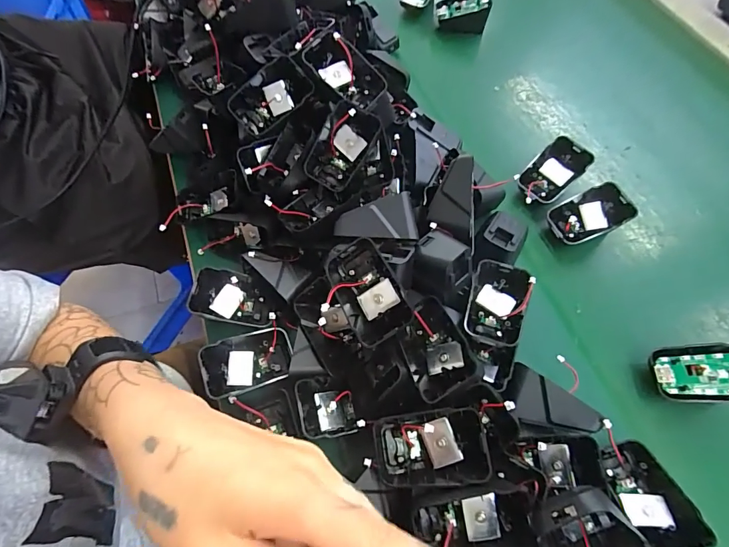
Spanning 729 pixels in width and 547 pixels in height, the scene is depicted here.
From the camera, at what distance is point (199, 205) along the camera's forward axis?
0.395 metres

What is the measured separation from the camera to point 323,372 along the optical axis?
308 mm

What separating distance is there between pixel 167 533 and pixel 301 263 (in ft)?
0.756

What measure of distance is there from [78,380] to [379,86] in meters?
0.314

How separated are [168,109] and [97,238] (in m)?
0.195

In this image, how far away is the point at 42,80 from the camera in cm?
58.1

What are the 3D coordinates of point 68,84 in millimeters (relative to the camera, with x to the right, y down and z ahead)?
(-433, -277, 583)

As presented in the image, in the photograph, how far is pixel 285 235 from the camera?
343 millimetres

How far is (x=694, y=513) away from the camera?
26.8cm

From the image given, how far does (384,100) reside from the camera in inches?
14.51

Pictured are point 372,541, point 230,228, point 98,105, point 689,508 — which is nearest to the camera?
point 372,541

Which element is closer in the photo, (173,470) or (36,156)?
(173,470)

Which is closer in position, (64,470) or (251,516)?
(251,516)

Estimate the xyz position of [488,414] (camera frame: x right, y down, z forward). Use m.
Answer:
(0.087, 0.099, 0.285)

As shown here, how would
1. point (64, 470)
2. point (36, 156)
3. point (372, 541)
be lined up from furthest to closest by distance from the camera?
point (36, 156) → point (64, 470) → point (372, 541)

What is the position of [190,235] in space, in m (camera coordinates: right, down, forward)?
(-0.167, -0.037, 0.386)

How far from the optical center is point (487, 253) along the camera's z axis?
13.66 inches

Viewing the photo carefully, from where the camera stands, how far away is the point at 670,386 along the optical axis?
32.4 cm

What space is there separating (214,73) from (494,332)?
380 millimetres

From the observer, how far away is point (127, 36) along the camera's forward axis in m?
0.730

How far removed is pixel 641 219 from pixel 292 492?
0.426 m

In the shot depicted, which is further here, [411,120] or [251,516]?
[411,120]

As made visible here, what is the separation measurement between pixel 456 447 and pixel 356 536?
12.4 cm
